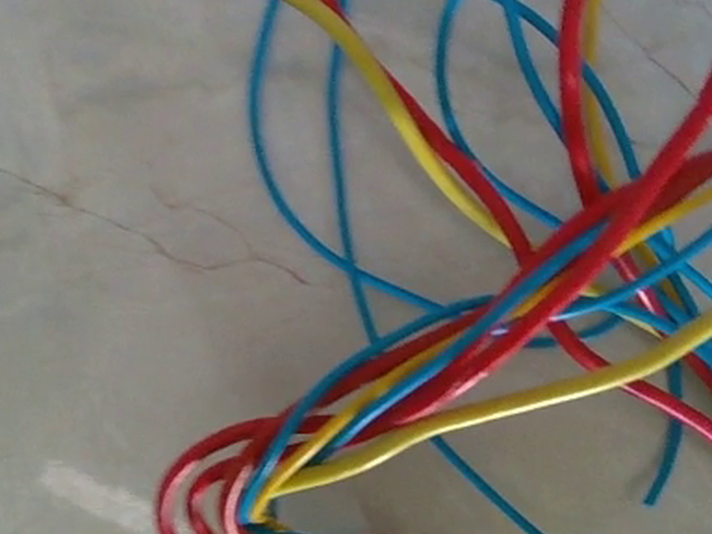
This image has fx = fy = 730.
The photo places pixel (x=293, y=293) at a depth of 14 cm.
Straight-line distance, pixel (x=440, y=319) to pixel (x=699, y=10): 7 cm.
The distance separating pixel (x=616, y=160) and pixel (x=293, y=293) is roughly 7 cm.
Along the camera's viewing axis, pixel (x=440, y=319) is 14 cm out.
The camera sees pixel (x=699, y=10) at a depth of 14 cm.
